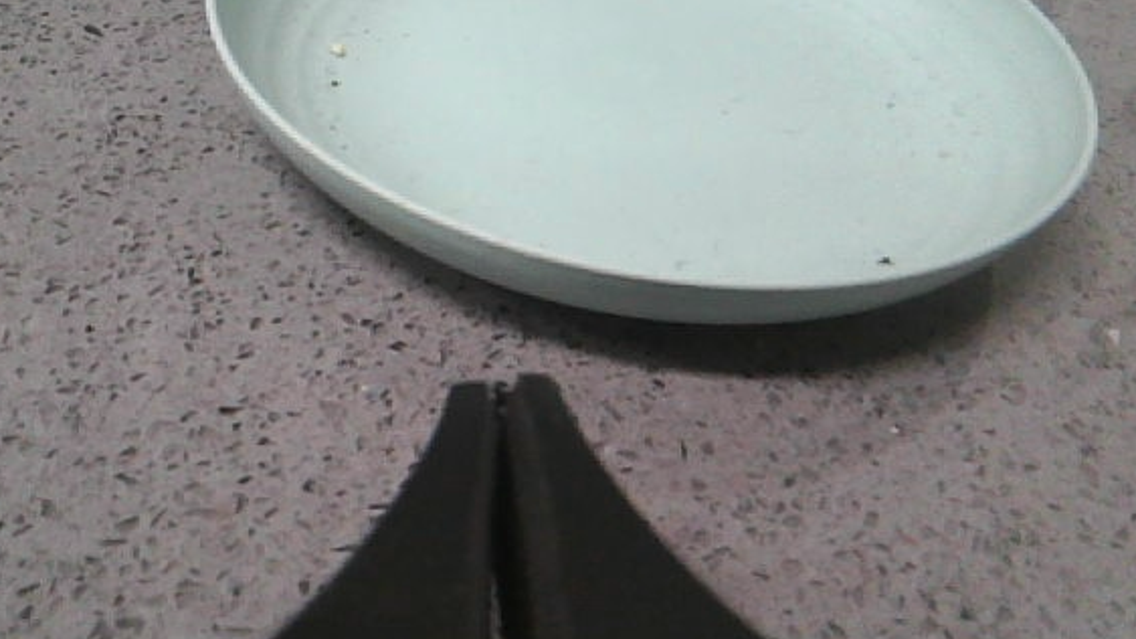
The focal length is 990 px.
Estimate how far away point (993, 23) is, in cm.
25.5
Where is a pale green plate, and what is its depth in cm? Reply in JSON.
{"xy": [631, 79], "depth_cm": 25.4}
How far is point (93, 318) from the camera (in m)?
0.177
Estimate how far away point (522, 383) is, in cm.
11.2
